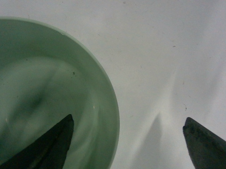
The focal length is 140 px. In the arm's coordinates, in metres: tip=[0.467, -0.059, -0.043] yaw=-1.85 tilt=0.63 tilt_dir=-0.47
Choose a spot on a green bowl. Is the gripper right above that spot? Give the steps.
Green bowl: at (50, 88)
Going straight down, the gripper lands at: (121, 116)
Offset right in the picture ≈ -0.061 m
Offset up in the picture ≈ 0.023 m
Picture right, in the arm's axes = (cos(yaw), sin(yaw)) = (cos(-1.85), sin(-1.85)) = (-0.276, -0.961)
Picture up, in the arm's axes = (-sin(yaw), cos(yaw)) = (0.961, -0.276)
Move = offset right * picture right + offset up * picture up = -0.061 * (-0.276, -0.961) + 0.023 * (0.961, -0.276) = (0.039, 0.052) m
Goal = tip + move = (0.467, -0.059) + (0.039, 0.052) = (0.506, -0.007) m
Length of the move = sqrt(0.039^2 + 0.052^2) = 0.065 m
Lined up (within 0.02 m)? 0.065 >= 0.02, so no
